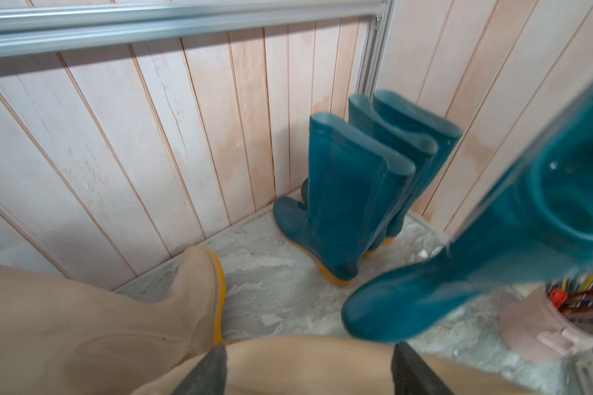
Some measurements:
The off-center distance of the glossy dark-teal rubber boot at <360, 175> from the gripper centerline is 68 millimetres right.
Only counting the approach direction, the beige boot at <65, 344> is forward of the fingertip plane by 86 millimetres.
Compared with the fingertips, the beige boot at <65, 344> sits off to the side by 221 millimetres left.
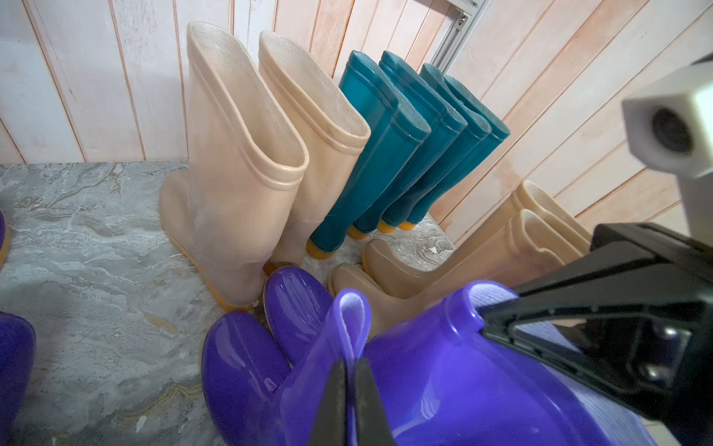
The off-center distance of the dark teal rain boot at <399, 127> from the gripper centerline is 54 millimetres right.
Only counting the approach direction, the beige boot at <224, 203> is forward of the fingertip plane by 137 millimetres.
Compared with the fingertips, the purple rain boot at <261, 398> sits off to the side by 88 millimetres left.
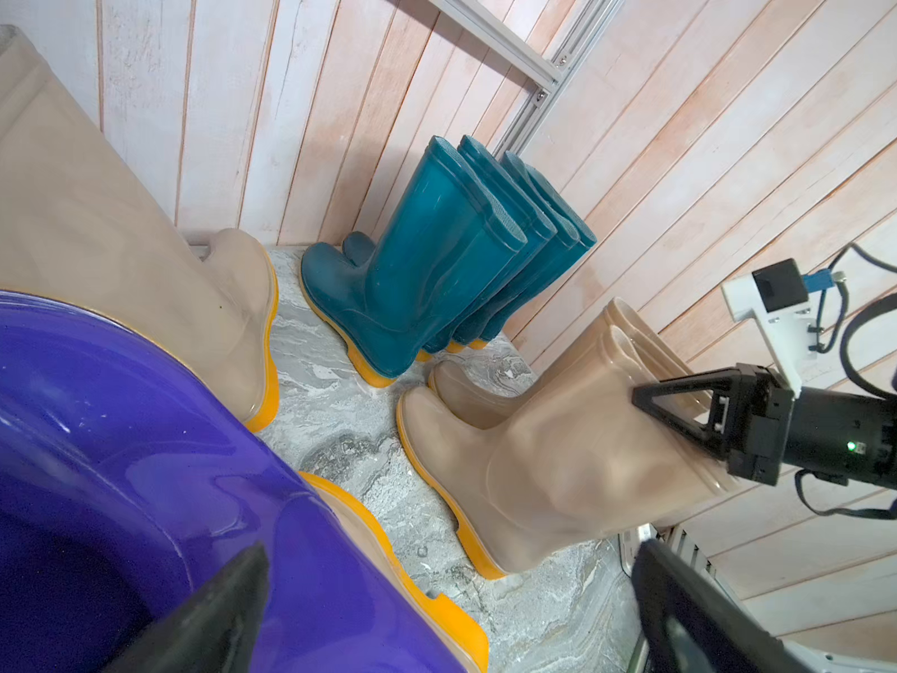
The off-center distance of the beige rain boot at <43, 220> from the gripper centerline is 198 millimetres left.
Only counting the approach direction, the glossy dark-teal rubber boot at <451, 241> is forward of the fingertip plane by 353 millimetres.
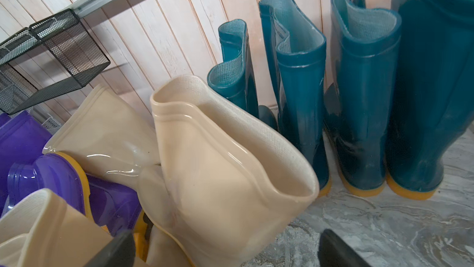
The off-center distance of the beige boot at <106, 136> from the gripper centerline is 250 millimetres left.
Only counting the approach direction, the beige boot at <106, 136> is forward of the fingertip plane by 299 millimetres.
